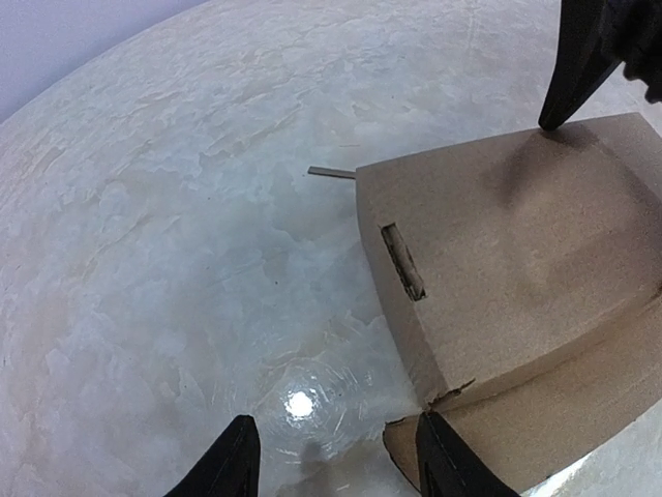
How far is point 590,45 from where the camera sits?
101 mm

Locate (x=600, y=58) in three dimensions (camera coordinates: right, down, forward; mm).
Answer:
(111, -79, 108)

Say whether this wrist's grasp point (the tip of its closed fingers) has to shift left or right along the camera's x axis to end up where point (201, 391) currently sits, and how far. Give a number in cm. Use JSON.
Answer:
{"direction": "left", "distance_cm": 6.2}

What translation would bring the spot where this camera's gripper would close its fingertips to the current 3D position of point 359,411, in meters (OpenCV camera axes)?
(0.010, 0.018, 0.050)

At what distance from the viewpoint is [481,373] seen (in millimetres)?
101

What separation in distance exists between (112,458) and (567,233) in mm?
225

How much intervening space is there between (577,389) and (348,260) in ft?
0.427

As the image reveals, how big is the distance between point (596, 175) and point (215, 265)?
19.1 cm

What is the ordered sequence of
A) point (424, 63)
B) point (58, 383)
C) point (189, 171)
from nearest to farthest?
point (58, 383), point (189, 171), point (424, 63)

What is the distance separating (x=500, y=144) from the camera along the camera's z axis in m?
0.144

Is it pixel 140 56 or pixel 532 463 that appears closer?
pixel 532 463

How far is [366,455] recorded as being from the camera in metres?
0.134

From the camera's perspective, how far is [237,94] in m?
0.263

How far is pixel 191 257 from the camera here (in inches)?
7.47

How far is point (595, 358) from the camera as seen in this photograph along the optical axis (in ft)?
0.458

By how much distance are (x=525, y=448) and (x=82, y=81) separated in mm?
515

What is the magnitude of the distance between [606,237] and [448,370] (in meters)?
0.084

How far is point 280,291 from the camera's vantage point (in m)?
0.175

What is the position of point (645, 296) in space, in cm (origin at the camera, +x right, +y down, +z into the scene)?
(12.6, 1.9, 10.8)

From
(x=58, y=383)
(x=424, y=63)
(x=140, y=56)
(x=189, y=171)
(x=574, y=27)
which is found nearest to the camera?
(x=574, y=27)

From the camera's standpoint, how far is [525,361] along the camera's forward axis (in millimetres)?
100

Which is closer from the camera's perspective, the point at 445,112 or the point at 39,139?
the point at 445,112

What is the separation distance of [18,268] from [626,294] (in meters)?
0.353

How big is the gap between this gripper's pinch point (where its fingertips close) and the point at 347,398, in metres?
0.054

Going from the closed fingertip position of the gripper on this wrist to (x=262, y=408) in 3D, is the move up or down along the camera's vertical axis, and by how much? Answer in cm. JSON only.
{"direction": "down", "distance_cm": 1.9}

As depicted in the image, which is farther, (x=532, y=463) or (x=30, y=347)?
(x=30, y=347)

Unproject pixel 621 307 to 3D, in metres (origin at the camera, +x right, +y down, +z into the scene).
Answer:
(0.105, 0.021, 0.102)
